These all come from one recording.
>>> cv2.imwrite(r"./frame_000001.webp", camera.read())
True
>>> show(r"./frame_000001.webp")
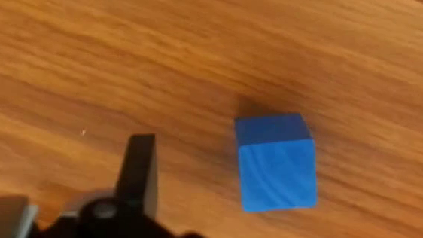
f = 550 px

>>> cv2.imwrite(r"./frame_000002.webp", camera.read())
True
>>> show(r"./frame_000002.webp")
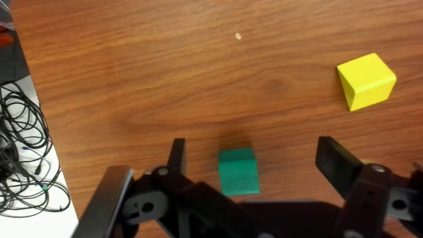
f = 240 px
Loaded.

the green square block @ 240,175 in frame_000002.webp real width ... 3.0 cm
